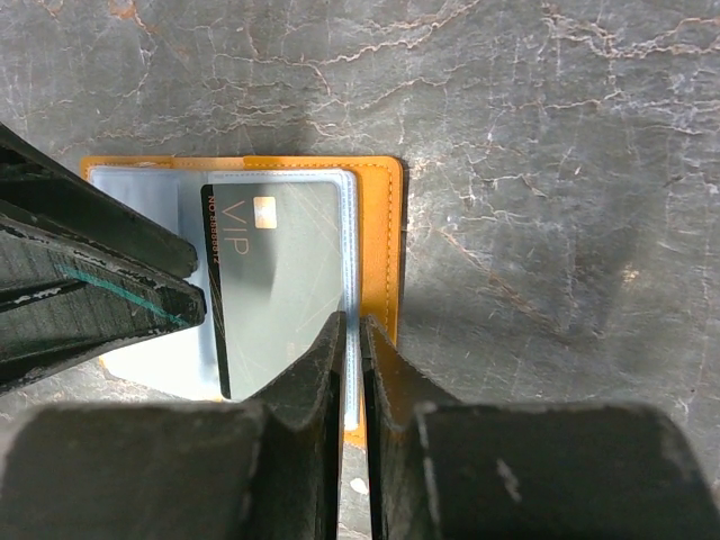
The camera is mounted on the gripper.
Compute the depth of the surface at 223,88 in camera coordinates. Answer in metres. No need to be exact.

0.17 m

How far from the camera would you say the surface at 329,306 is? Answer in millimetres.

158 mm

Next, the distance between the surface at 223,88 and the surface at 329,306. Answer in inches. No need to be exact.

4 in

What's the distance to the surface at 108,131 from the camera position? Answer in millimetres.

200 mm

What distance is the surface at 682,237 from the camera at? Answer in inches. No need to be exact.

4 in

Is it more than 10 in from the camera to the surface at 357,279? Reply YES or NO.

NO

